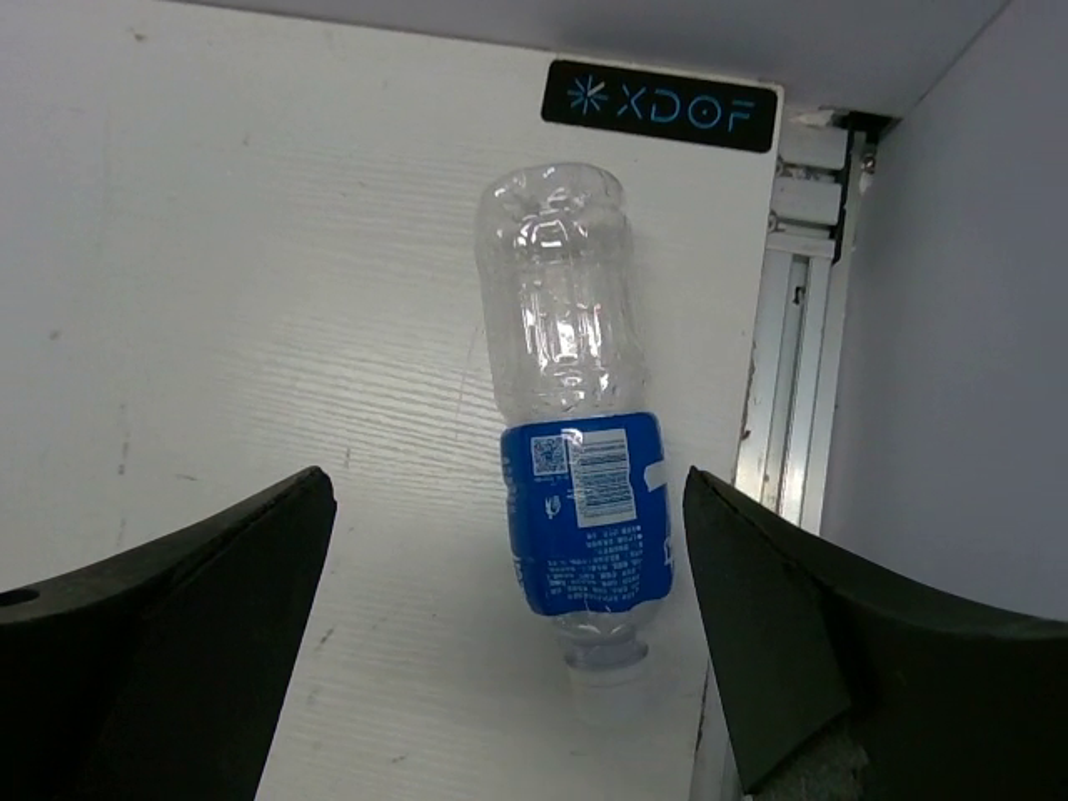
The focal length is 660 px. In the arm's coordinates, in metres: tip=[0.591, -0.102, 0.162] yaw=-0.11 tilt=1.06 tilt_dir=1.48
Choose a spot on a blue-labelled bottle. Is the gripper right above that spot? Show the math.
Blue-labelled bottle: pixel (579, 443)
Going straight down, the gripper lands at: (525, 497)
Gap right in the picture: about 0.019 m
Gap up in the picture: about 0.019 m
Picture right, in the arm's axes = (cos(yaw), sin(yaw)) = (cos(-0.11), sin(-0.11)) = (0.994, -0.110)
Picture up, in the arm's axes = (-sin(yaw), cos(yaw)) = (0.110, 0.994)
Move = gap right * picture right + gap up * picture up = 0.019 * (0.994, -0.110) + 0.019 * (0.110, 0.994) = (0.021, 0.017) m
New position = tip + move = (0.591, -0.102) + (0.021, 0.017) = (0.612, -0.085) m
Length of the move = sqrt(0.021^2 + 0.017^2) = 0.027 m
Lined up (within 0.02 m)? 0.027 >= 0.02, so no
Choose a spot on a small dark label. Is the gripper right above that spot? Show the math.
Small dark label: pixel (591, 95)
Going straight down, the gripper lands at: (525, 497)
Gap right in the picture: about 0.028 m
Gap up in the picture: about 0.194 m
Picture right, in the arm's axes = (cos(yaw), sin(yaw)) = (cos(-0.11), sin(-0.11)) = (0.994, -0.110)
Picture up, in the arm's axes = (-sin(yaw), cos(yaw)) = (0.110, 0.994)
Move = gap right * picture right + gap up * picture up = 0.028 * (0.994, -0.110) + 0.194 * (0.110, 0.994) = (0.049, 0.190) m
New position = tip + move = (0.591, -0.102) + (0.049, 0.190) = (0.640, 0.088) m
Length of the move = sqrt(0.049^2 + 0.190^2) = 0.196 m
Lined up (within 0.02 m)? 0.196 >= 0.02, so no
